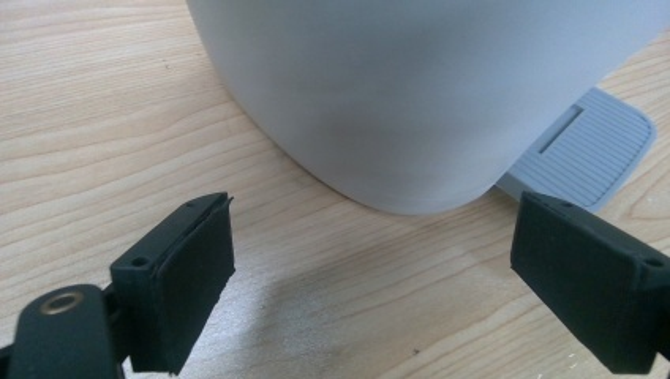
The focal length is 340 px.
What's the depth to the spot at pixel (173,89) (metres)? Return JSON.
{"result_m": 0.18}
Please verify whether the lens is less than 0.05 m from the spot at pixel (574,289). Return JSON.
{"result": false}
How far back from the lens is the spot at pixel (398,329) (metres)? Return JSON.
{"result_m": 0.12}
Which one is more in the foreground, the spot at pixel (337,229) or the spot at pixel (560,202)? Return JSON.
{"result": "spot at pixel (560,202)"}
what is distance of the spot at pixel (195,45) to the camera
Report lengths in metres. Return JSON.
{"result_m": 0.19}
